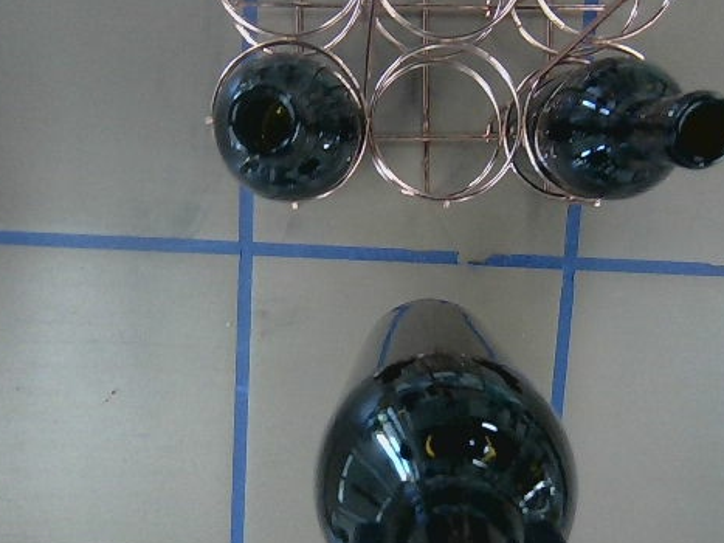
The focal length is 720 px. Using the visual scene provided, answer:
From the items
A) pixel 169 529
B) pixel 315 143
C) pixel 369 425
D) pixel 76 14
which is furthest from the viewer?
pixel 169 529

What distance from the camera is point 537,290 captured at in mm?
528

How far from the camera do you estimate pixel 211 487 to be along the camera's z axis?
0.545 m

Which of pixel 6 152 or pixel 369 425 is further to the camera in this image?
pixel 6 152

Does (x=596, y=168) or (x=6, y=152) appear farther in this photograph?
(x=6, y=152)

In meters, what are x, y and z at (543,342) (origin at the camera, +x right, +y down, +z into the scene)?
(0.137, 0.053, 0.532)

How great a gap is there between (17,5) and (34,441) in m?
0.307

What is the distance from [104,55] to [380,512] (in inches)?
17.22

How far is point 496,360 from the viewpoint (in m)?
0.200

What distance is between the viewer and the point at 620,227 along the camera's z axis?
52.2 cm

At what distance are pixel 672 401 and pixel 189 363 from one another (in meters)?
0.368

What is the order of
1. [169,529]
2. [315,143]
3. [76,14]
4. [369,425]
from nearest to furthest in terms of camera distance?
1. [369,425]
2. [315,143]
3. [76,14]
4. [169,529]

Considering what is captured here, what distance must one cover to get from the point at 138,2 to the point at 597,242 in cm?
36.4

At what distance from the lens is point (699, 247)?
1.721 ft

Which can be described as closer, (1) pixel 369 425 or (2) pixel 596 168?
(1) pixel 369 425

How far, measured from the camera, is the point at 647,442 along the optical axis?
0.542 metres

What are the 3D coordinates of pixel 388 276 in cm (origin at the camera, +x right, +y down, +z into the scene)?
(1.9, 0.4, 52.6)

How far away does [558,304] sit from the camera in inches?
20.83

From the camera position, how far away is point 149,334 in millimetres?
531

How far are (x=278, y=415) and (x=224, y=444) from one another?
0.047m

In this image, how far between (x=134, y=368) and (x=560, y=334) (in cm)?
31.7

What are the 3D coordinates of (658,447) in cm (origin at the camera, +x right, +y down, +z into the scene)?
(23.1, 13.8, 54.2)

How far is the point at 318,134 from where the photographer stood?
33.4 cm
